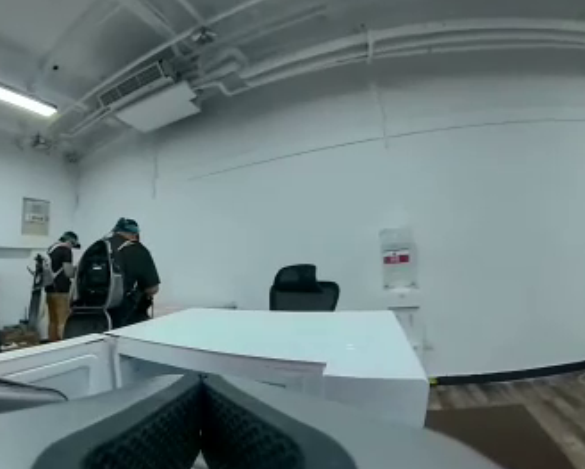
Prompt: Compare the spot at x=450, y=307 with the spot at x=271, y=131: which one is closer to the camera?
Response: spot at x=450, y=307

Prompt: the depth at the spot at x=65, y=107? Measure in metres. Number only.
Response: 2.28

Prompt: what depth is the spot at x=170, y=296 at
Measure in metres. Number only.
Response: 2.84

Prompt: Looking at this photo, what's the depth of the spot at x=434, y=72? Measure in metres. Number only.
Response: 2.43

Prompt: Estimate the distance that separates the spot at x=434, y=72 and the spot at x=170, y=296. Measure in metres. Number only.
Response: 3.63

